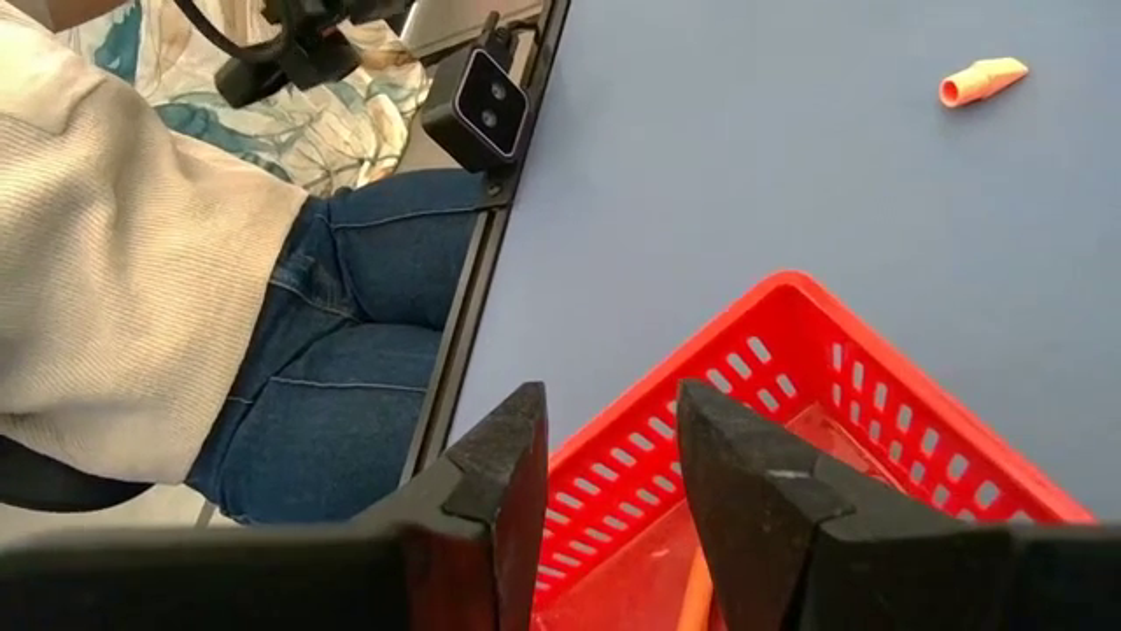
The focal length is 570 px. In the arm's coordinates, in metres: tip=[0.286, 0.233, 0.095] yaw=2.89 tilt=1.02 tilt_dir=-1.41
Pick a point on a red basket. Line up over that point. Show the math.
Red basket: pixel (789, 351)
Spot straight below the gripper: (758, 507)
Gap right in the picture: about 0.025 m
Gap up in the picture: about 0.033 m
Picture right, in the arm's axes = (cos(yaw), sin(yaw)) = (cos(2.89), sin(2.89)) = (-0.969, 0.249)
Picture up, in the arm's axes = (-sin(yaw), cos(yaw)) = (-0.249, -0.969)
Move = gap right * picture right + gap up * picture up = 0.025 * (-0.969, 0.249) + 0.033 * (-0.249, -0.969) = (-0.032, -0.026) m
New position = tip + move = (0.286, 0.233) + (-0.032, -0.026) = (0.254, 0.207) m
Length of the move = sqrt((-0.032)^2 + (-0.026)^2) = 0.041 m
Lined up already (within 0.02 m)? 0.041 >= 0.02, so no
